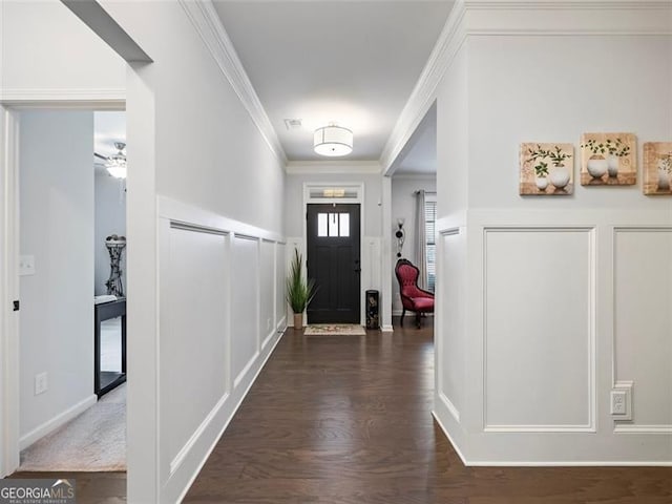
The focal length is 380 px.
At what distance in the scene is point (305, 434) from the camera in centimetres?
232

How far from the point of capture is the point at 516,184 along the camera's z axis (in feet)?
6.61

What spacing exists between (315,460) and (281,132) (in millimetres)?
3454

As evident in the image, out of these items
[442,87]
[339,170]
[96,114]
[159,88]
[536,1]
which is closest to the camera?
[159,88]

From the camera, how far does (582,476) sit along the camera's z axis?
1.89 m

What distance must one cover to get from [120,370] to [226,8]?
9.98 feet

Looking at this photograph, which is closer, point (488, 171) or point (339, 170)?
point (488, 171)

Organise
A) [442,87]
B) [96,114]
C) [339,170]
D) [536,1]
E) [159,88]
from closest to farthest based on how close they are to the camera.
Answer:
[159,88], [536,1], [442,87], [96,114], [339,170]

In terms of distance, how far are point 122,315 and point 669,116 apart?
415 centimetres

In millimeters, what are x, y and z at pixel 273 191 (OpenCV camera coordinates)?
(-776, -750, 4660)

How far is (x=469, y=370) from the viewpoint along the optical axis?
78.4 inches

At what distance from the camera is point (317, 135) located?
3.95 meters

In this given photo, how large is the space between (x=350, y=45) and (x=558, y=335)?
2.18m

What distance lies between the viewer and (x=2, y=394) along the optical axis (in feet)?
6.23

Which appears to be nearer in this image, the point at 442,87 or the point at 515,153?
the point at 515,153

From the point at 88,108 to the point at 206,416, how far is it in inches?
70.9

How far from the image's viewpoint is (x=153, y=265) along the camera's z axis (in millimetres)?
1493

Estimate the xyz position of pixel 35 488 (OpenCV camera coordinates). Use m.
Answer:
(-1.39, 1.10, 1.74)

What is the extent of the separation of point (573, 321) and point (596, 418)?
0.52 meters

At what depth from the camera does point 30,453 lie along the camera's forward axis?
209 centimetres

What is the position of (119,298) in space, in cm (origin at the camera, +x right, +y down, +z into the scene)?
(-192, 41, 332)

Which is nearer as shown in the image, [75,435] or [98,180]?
[75,435]

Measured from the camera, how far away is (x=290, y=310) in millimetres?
5816
